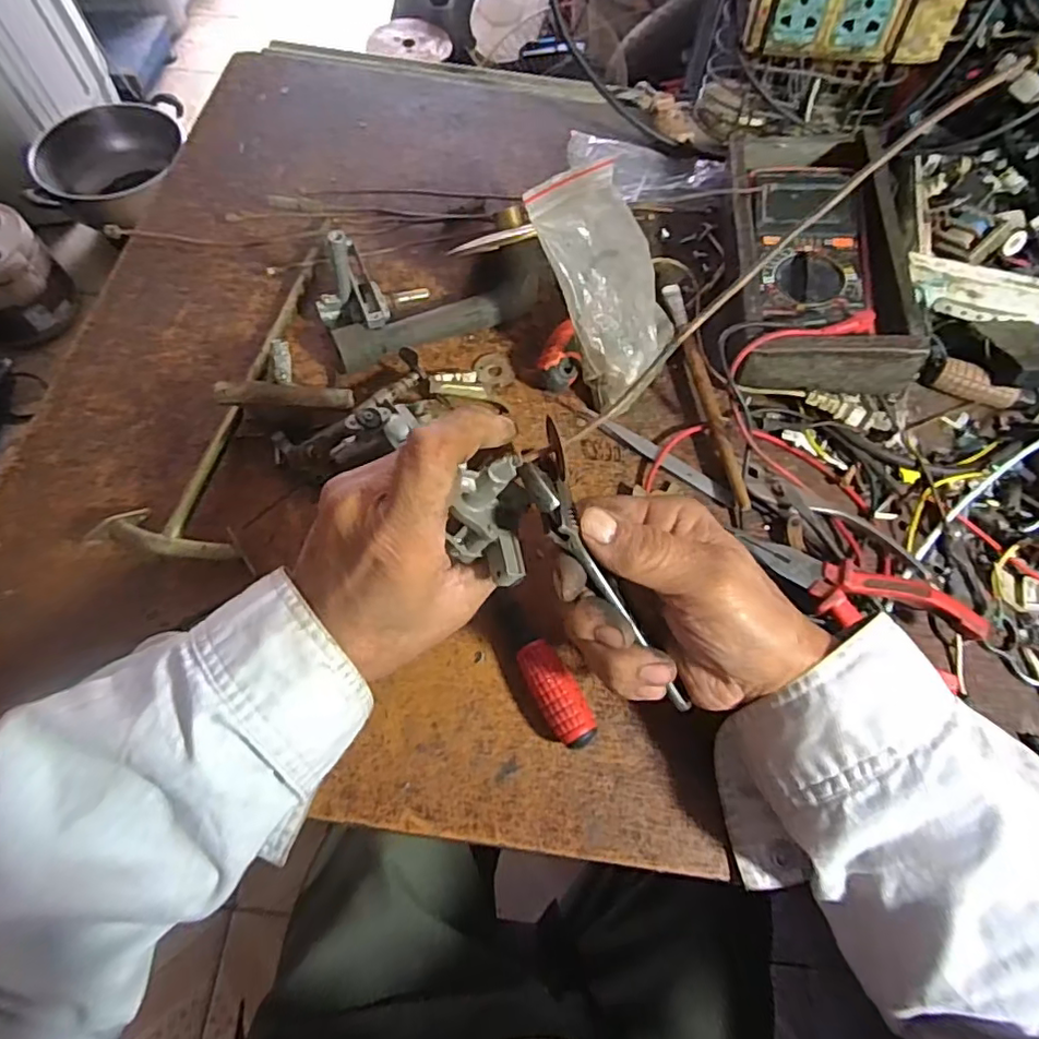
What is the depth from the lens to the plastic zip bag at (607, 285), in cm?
40.0
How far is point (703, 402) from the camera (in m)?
0.414
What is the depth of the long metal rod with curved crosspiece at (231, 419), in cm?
40.0
